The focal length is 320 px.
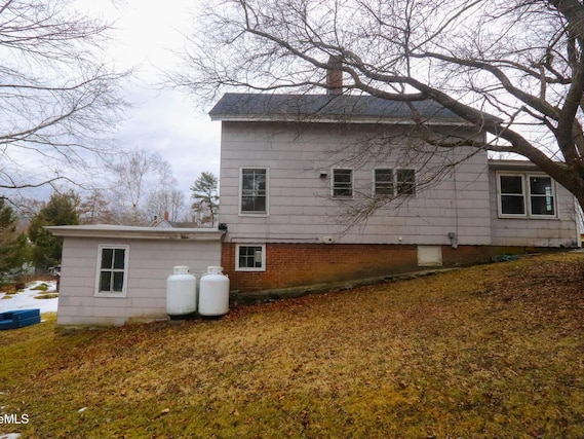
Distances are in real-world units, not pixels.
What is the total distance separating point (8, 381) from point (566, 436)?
25.8 feet

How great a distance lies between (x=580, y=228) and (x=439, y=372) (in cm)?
972

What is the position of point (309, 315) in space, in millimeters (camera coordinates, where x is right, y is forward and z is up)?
(379, 7246, -2130)

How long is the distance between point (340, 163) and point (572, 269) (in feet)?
19.3

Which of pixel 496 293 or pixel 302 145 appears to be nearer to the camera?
pixel 496 293

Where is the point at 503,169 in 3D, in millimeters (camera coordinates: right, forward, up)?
(6546, 10309, 1568)

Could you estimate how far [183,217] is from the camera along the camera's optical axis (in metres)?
33.1

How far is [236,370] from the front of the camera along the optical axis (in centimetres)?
476

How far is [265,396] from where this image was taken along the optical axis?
12.9 ft

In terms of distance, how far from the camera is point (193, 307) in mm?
7896

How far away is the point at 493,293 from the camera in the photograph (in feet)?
22.1

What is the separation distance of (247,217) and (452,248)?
6.09 metres

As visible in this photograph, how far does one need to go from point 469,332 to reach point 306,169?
6046mm

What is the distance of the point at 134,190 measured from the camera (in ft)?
77.8

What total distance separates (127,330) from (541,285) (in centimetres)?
923

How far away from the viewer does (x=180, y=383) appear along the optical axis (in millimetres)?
4576

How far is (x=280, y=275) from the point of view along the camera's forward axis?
9276mm

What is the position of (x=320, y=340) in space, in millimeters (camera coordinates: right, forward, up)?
(479, 5510, -2053)

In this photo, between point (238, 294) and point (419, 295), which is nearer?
point (419, 295)

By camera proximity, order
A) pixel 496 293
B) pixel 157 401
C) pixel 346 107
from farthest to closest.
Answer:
pixel 346 107 → pixel 496 293 → pixel 157 401

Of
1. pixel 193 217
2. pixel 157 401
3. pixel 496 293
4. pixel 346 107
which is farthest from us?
pixel 193 217

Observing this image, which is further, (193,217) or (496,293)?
(193,217)

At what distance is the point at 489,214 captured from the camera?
9826mm
